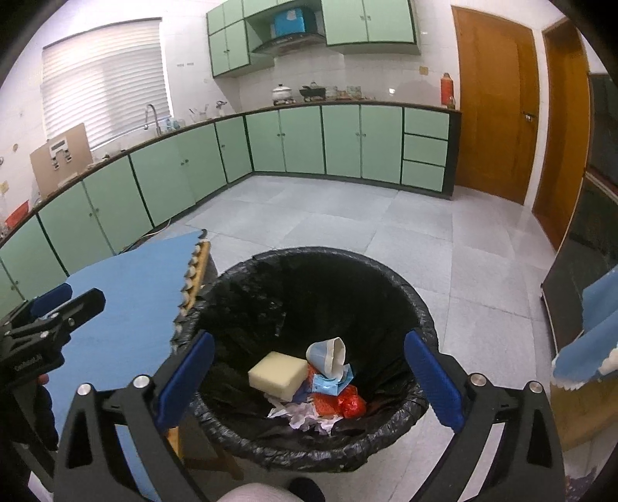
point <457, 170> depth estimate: 1.942m
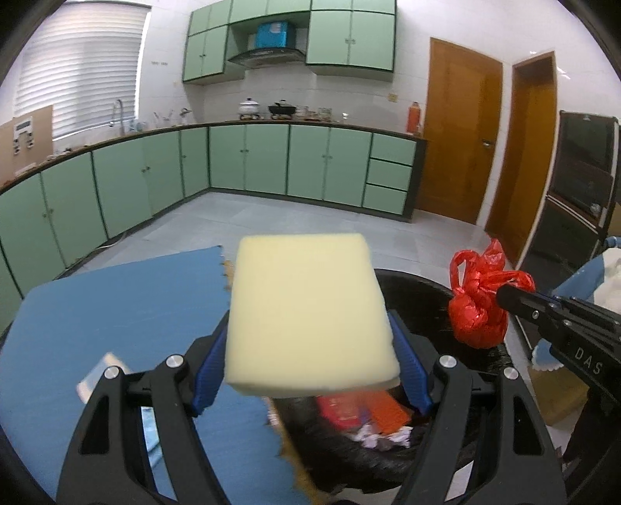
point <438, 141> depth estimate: 2.060m
